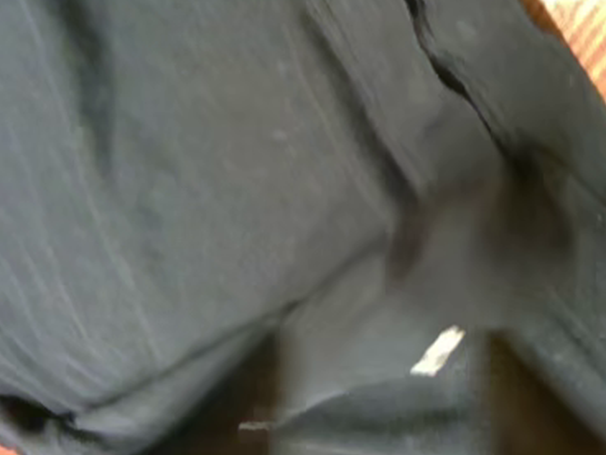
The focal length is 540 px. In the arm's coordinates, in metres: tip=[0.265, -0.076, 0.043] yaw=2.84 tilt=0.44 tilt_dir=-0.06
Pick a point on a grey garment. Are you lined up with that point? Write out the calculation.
Grey garment: at (251, 154)
Spot straight below the gripper: (469, 198)
Gap right in the picture: about -0.071 m
Gap up in the picture: about -0.006 m, after correcting for the viewing angle (in raw pixels, the point is above the landing spot)
Picture right, in the arm's axes = (cos(yaw), sin(yaw)) = (cos(2.84), sin(2.84)) = (-0.955, 0.297)
Picture up, in the arm's axes = (-sin(yaw), cos(yaw)) = (-0.297, -0.955)
Move = gap right * picture right + gap up * picture up = -0.071 * (-0.955, 0.297) + (-0.006) * (-0.297, -0.955) = (0.070, -0.015) m
Target = tip + move = (0.265, -0.076) + (0.070, -0.015) = (0.335, -0.091) m
Length of the move = sqrt(0.070^2 + (-0.015)^2) = 0.072 m
Lined up (within 0.02 m)? 0.072 >= 0.02, so no
